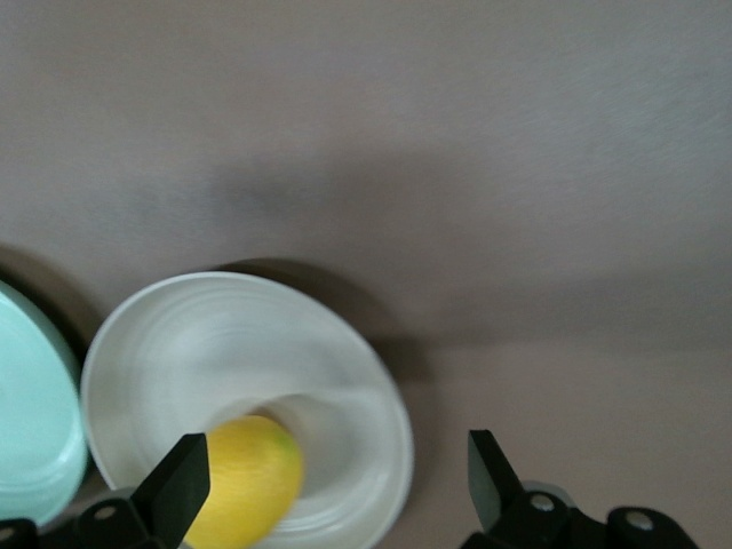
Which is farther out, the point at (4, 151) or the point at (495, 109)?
The point at (4, 151)

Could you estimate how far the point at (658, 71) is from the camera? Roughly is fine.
Roughly 196 mm

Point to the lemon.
(244, 478)

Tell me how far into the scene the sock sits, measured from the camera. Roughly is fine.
Sock not found

